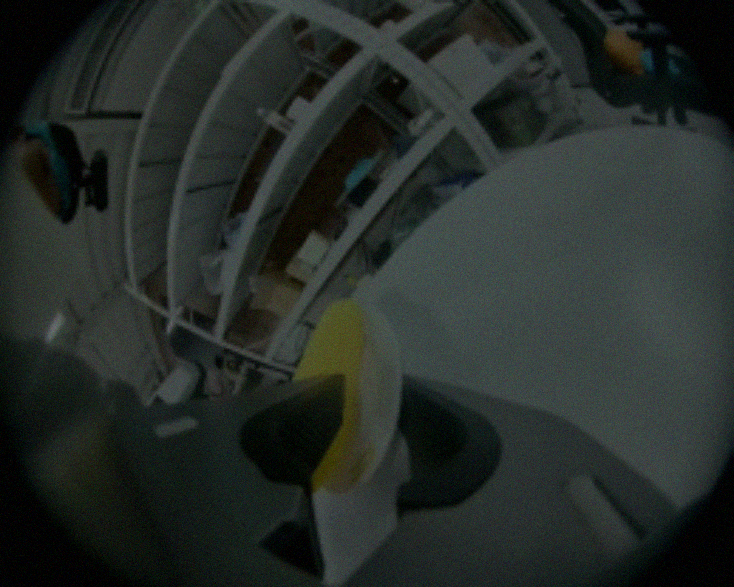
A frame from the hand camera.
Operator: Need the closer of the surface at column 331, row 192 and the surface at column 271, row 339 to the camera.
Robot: surface at column 331, row 192
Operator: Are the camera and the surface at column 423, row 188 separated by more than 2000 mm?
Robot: No.
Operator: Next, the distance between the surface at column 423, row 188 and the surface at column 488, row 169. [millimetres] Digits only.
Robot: 500
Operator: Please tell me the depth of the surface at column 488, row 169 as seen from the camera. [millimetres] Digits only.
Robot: 604
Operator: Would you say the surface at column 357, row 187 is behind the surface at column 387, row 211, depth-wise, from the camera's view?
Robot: No.
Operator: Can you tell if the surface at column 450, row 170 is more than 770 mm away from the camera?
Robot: Yes.
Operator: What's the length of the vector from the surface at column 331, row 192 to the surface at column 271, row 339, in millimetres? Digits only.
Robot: 1269
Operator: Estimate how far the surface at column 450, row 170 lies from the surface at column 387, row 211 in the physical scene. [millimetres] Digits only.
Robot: 564
